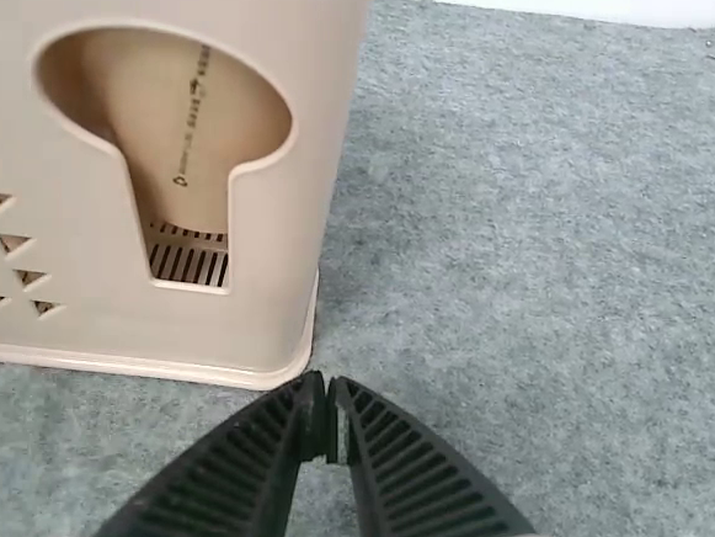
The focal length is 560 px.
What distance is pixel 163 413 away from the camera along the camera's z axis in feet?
0.56

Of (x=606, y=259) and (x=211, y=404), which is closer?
(x=211, y=404)

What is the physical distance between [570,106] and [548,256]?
105 mm

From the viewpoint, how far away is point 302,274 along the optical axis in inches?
5.79

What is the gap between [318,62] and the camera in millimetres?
101

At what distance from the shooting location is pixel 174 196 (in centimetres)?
13.0

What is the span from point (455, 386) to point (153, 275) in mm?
107

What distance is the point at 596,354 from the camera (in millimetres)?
211

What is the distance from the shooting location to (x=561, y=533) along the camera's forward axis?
0.564 feet

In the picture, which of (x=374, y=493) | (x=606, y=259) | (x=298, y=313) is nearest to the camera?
(x=374, y=493)

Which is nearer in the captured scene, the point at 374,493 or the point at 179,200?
the point at 374,493

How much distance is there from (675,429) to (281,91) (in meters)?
0.18

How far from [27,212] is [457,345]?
141 mm

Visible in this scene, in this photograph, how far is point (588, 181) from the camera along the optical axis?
0.26 m

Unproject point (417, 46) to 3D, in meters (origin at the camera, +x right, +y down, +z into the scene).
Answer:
(0.033, -0.120, 0.306)

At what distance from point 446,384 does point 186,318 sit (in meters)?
0.09

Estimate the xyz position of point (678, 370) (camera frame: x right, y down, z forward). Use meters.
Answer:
(0.121, 0.038, 0.213)

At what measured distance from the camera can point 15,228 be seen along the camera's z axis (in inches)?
5.07

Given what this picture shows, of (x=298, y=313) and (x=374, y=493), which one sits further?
(x=298, y=313)

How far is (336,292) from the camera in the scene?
0.684ft

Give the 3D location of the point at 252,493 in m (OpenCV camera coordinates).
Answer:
(-0.017, 0.037, 0.091)

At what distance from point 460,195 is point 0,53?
7.26 inches

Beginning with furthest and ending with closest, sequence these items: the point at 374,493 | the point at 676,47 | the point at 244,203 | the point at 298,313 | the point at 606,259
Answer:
the point at 676,47 → the point at 606,259 → the point at 298,313 → the point at 244,203 → the point at 374,493
